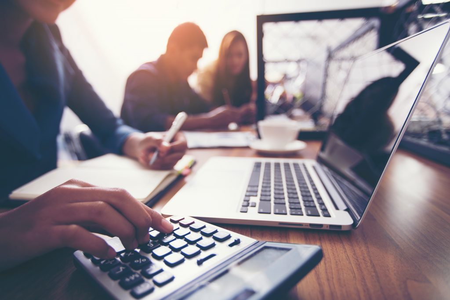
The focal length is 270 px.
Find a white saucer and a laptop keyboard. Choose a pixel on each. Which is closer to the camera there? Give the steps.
White saucer: pixel (277, 150), depth ≈ 62.0 cm
Laptop keyboard: pixel (283, 191), depth ≈ 39.5 cm
Compare the depths: 39.5 < 62.0
Closer: laptop keyboard
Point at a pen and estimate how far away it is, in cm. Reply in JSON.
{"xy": [171, 131], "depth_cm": 57.9}
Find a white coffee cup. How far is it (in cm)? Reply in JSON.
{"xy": [278, 132], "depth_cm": 62.3}
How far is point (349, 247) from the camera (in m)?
0.308
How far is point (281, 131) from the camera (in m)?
0.621
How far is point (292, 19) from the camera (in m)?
0.677
